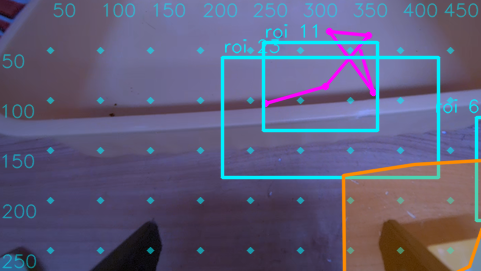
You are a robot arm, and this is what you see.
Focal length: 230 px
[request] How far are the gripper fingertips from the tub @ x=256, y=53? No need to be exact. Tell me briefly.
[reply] 16 centimetres.
